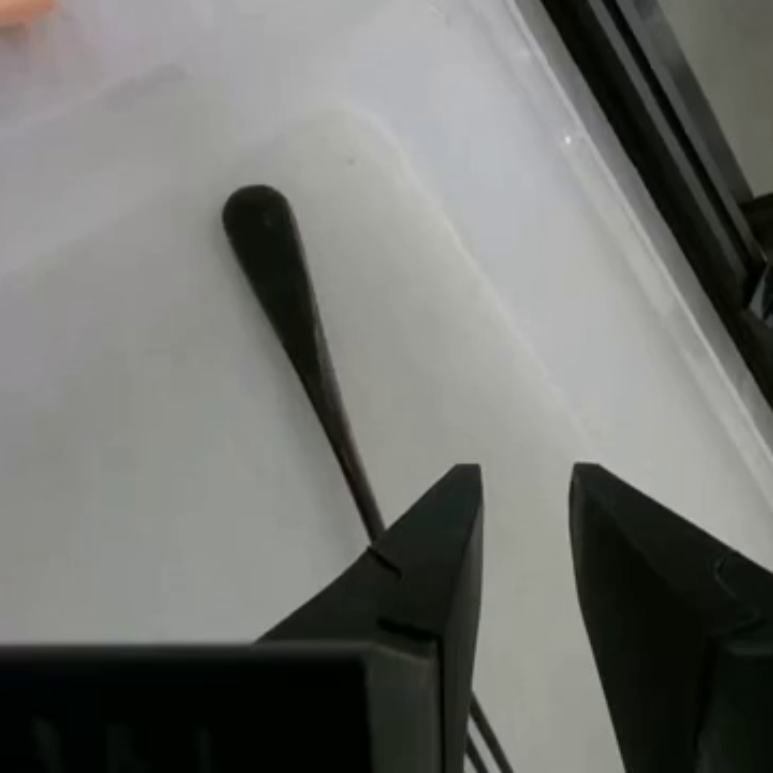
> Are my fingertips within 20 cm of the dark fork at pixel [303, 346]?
Yes.
